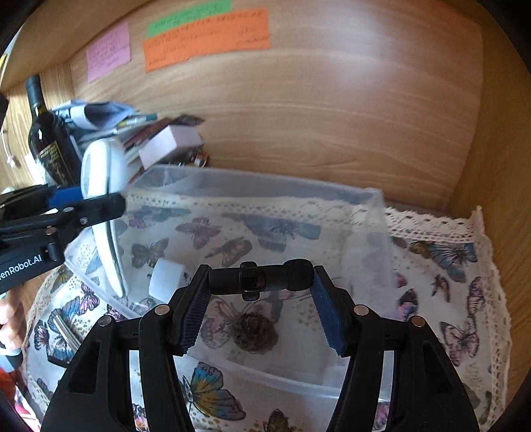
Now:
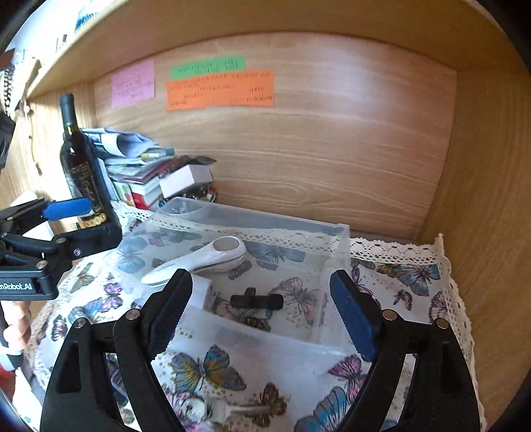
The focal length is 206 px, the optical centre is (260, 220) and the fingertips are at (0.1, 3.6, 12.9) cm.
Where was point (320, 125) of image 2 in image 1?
[327, 68]
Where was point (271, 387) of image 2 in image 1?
[278, 415]
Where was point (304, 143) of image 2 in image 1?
[310, 91]
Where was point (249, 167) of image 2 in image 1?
[245, 124]
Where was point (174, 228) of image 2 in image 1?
[157, 204]
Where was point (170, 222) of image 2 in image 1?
[152, 198]
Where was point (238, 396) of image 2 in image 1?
[235, 426]
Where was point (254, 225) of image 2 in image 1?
[254, 193]
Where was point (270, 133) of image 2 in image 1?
[269, 80]
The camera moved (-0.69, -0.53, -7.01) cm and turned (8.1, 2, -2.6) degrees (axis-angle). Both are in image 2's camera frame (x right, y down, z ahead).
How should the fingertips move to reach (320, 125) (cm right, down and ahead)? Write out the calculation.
Same point in image 1: (327, 68)
Lens distortion: too large to triangulate
Depth by eye: about 28.7 cm
Right of the camera: about 9.3 cm
Down from the camera: about -14.8 cm
Offset = (right, down, depth) - fingertips = (9.3, -14.8, 28.7) - (0.1, 3.6, 12.9) = (9.2, -18.4, 15.8) cm
Would the fingertips close on that exact spot? no
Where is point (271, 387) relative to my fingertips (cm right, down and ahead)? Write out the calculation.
Same point in image 1: (278, 415)
Lens distortion: too large to triangulate
Depth by eye: about 14.6 cm
Right of the camera: about 1.1 cm
Down from the camera: about 15.8 cm
Offset = (right, down, depth) - fingertips = (1.1, 15.8, 14.6) - (0.1, 3.6, 12.9) = (1.0, 12.2, 1.7) cm
Would the fingertips close on that exact spot? no
